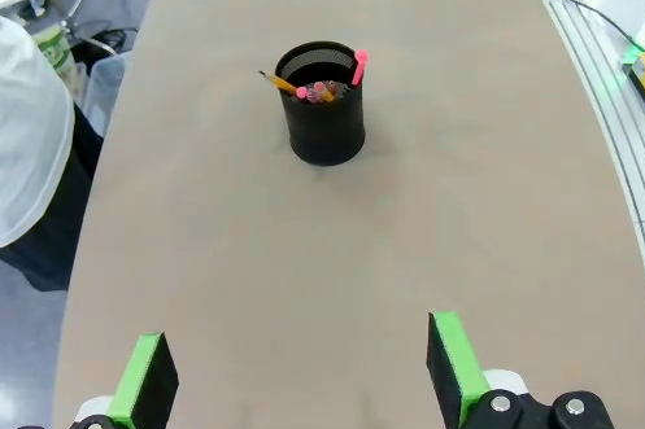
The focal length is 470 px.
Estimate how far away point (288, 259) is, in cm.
44.7
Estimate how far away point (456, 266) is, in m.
0.418
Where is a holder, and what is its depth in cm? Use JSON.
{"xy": [323, 122], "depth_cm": 42.6}
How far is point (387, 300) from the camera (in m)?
0.413
